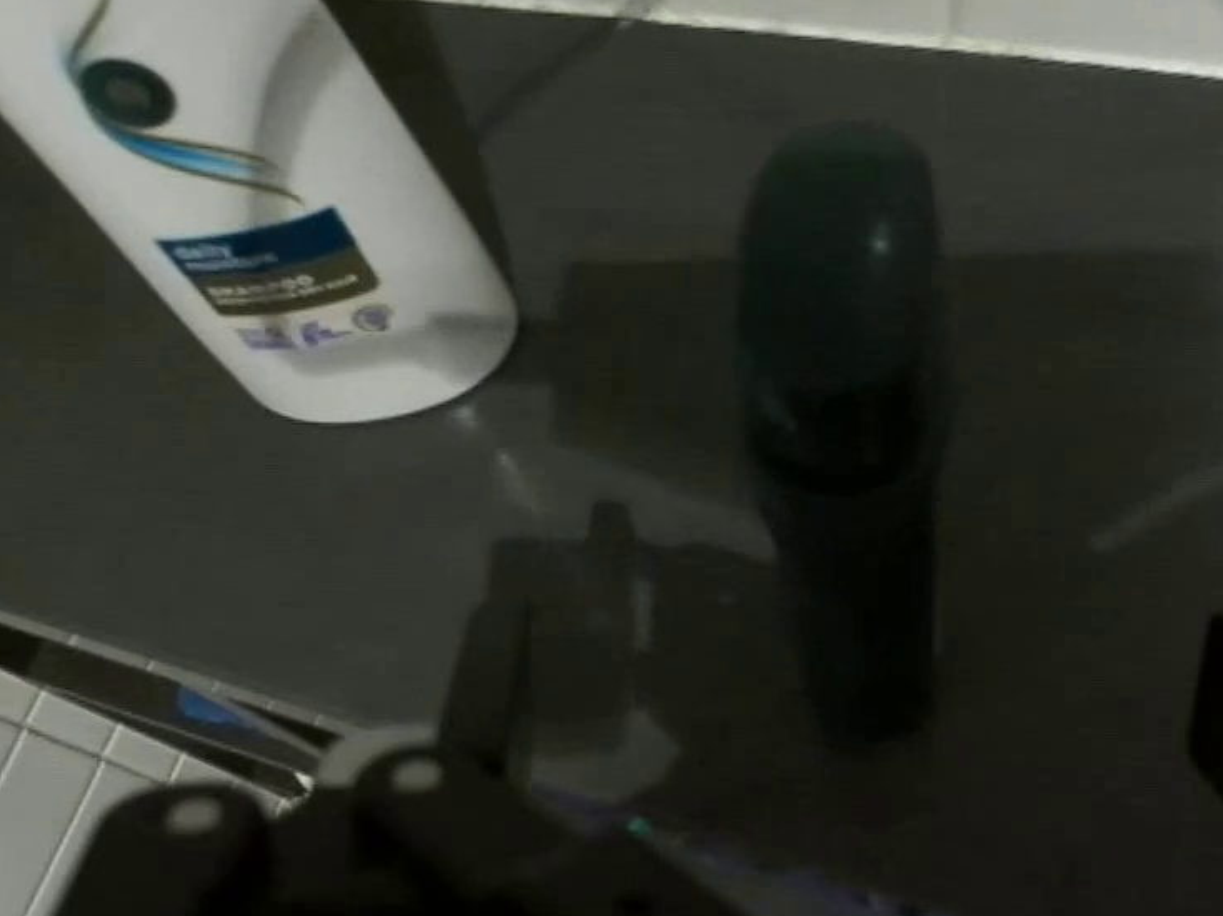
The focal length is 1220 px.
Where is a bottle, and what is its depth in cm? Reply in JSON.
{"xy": [139, 29], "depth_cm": 20.4}
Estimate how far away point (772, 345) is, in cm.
13.9
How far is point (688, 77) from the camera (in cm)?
34.7
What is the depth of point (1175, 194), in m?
0.299
